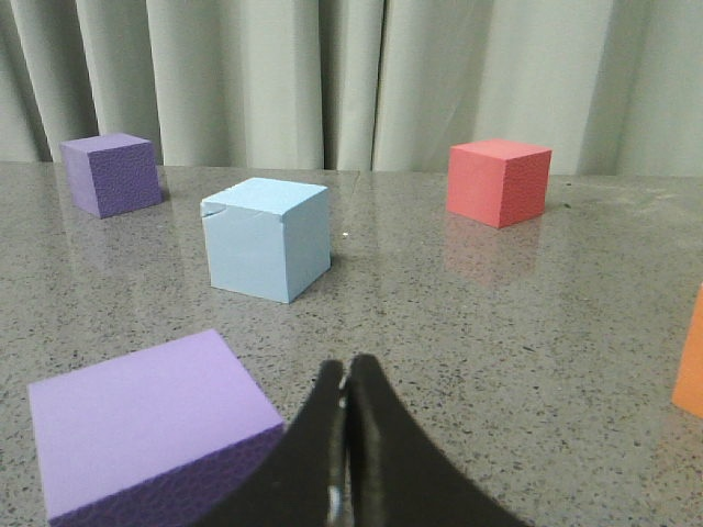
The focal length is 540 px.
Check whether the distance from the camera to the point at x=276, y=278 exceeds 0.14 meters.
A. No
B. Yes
B
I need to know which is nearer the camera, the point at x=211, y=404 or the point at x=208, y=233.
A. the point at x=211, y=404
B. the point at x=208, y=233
A
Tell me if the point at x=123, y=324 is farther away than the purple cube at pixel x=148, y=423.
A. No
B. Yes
B
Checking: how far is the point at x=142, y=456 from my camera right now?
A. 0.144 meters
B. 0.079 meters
A
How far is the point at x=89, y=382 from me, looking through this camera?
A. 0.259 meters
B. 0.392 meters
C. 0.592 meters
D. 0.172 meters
D
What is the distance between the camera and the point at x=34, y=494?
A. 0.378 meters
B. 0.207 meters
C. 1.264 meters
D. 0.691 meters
B
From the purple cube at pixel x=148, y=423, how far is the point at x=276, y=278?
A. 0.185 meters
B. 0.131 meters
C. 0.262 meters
A
